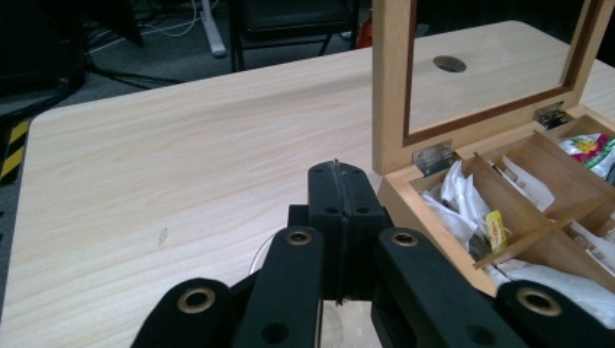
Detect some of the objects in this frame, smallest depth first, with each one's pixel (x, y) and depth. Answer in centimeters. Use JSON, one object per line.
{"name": "white paper packet", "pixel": [588, 295], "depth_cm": 17.1}
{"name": "white paper packet", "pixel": [461, 228], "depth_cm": 20.1}
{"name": "yellow packet", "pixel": [493, 219], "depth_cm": 21.7}
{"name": "white paper packet", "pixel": [477, 208], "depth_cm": 21.8}
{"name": "white paper packet", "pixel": [448, 193], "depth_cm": 21.9}
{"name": "clear glass bowl", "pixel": [348, 325], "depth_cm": 22.8}
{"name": "wooden compartment box", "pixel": [477, 96], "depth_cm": 24.2}
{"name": "white paper packet", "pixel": [535, 190], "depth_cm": 24.6}
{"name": "black chair", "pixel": [253, 23], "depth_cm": 103.0}

